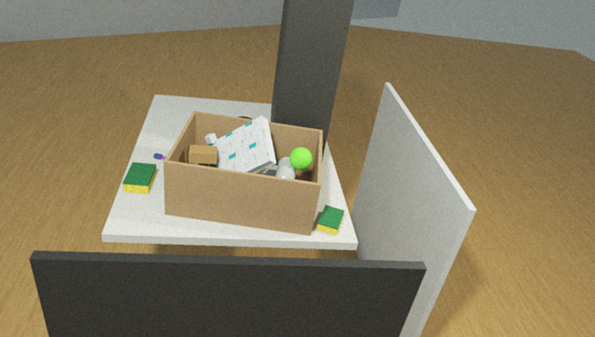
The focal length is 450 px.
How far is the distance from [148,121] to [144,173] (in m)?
0.388

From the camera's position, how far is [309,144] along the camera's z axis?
140.8 centimetres

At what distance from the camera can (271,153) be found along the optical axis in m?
1.227

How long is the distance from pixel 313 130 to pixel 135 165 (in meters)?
0.541

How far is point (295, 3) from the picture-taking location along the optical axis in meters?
1.218

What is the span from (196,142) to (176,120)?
0.920 feet

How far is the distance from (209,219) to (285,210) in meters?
0.210

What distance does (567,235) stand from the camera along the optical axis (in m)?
2.517

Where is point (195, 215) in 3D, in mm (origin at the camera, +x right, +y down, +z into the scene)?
(-275, 128, 1214)

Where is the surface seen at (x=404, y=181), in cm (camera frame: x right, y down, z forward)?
(38.9, 4.7, 163.7)

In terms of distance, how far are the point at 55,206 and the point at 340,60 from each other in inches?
62.81

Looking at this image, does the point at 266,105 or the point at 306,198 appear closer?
the point at 306,198

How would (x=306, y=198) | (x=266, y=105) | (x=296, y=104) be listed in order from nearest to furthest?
(x=306, y=198) → (x=296, y=104) → (x=266, y=105)

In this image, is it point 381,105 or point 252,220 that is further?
point 381,105

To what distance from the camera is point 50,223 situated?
80.16 inches

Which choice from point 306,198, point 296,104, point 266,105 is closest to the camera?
point 306,198

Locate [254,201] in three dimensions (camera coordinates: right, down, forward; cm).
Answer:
(-11.3, 8.5, 117.6)

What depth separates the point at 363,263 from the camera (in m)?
0.829

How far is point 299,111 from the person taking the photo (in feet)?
4.580

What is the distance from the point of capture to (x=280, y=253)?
6.837 feet

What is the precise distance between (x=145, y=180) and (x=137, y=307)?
20.67 inches

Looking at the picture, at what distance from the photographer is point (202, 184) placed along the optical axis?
1.156 metres
